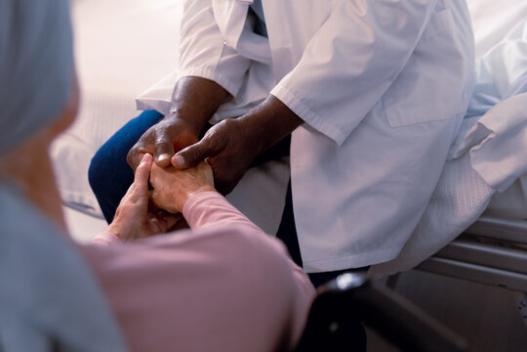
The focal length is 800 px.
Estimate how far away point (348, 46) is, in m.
1.166
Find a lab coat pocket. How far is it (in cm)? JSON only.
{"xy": [430, 77], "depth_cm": 121.5}
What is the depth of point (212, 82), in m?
1.322
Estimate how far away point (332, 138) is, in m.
1.194
